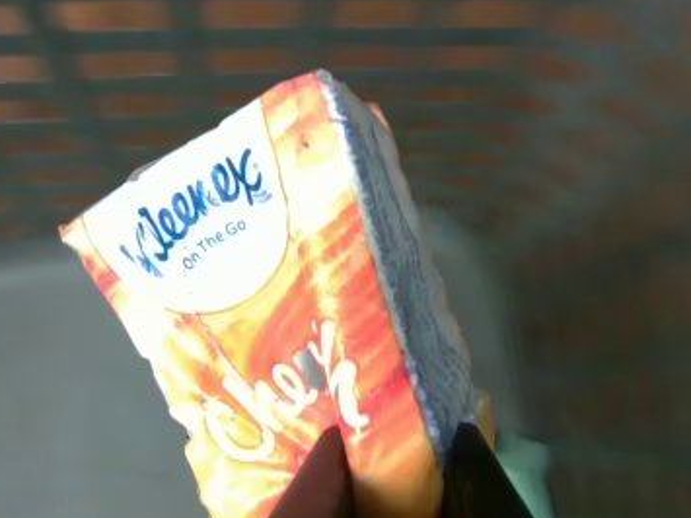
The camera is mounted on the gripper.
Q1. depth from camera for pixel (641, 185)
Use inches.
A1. 8.4 inches.

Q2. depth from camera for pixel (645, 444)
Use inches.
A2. 9.1 inches.

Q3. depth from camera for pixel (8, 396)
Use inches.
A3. 11.5 inches.

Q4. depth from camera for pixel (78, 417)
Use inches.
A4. 11.5 inches.

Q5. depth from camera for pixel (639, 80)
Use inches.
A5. 7.7 inches.

